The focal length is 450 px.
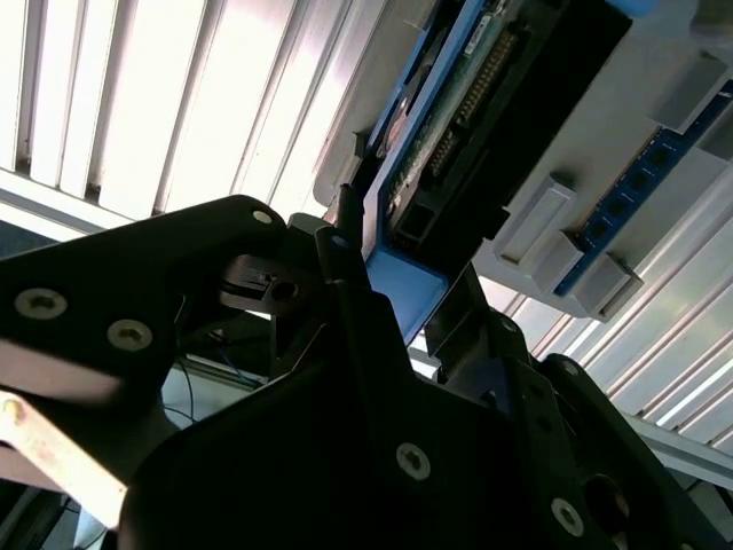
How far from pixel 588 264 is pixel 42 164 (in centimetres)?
32.0

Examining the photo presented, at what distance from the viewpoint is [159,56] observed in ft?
0.764

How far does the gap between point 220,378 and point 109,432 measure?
4.189ft

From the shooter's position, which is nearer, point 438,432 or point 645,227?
point 438,432

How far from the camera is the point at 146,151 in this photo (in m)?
0.259

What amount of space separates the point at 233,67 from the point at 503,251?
0.600 ft

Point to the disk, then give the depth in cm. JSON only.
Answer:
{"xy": [451, 114], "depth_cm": 10.5}

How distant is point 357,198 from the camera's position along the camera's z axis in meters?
0.140

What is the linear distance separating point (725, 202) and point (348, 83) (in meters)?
0.237

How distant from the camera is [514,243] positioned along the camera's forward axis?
271 millimetres

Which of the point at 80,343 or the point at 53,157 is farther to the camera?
the point at 53,157

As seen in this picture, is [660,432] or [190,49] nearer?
[190,49]

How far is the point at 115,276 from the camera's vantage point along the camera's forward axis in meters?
0.074

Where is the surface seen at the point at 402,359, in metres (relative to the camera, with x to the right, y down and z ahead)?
(0.007, 0.016, 0.081)

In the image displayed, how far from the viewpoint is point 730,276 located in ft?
0.983

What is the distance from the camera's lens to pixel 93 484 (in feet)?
0.201

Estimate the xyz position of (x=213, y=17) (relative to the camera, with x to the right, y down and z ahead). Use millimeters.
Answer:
(-75, -126, 223)

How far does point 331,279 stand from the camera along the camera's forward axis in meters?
0.099
